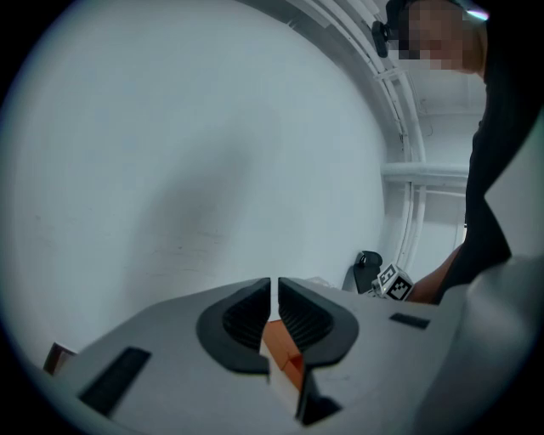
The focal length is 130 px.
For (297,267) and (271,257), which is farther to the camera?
(297,267)

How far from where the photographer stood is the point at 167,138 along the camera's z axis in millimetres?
302

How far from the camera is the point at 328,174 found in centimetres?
69.4

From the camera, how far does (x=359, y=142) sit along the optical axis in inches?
34.47

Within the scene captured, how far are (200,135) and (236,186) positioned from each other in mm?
218

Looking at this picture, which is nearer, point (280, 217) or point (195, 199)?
point (195, 199)

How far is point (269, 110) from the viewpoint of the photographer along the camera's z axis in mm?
461

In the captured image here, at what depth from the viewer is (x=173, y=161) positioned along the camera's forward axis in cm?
32.8

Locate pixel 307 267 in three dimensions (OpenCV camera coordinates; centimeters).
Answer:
(20.6, 29.7, 71.0)

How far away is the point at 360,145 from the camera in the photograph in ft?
2.910

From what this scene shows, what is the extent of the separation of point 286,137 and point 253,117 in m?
0.168

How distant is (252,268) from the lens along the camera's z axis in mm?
530

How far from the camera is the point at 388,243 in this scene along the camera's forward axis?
4.534 ft

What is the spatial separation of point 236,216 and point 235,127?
0.330 meters

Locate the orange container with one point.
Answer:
(282, 349)

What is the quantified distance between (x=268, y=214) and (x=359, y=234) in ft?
3.134

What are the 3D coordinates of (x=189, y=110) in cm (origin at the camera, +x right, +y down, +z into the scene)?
(-27.7, -36.0, 31.3)

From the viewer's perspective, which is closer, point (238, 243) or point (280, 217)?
point (238, 243)
